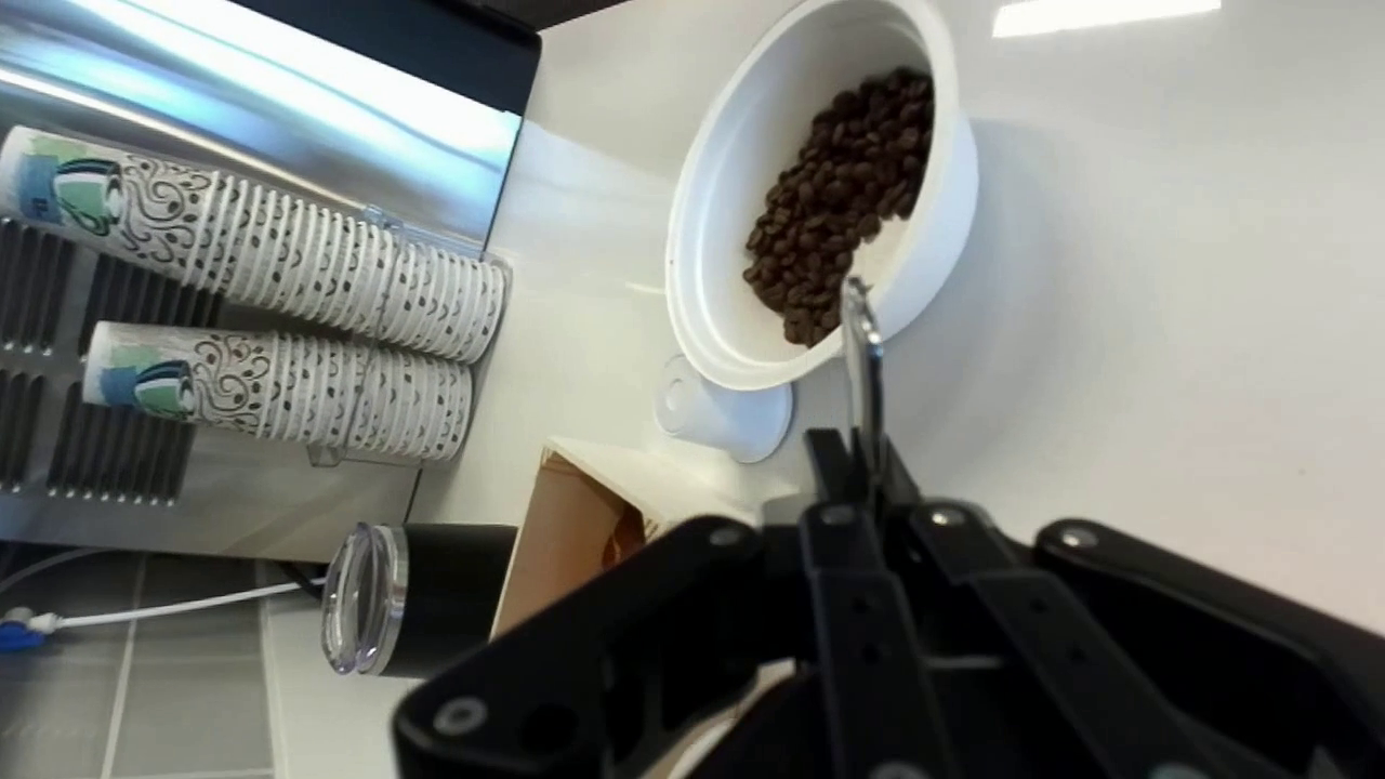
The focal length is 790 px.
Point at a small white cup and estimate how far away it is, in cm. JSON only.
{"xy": [709, 414], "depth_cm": 33.3}
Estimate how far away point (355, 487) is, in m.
0.75
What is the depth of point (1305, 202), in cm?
20.4
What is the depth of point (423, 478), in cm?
78.0
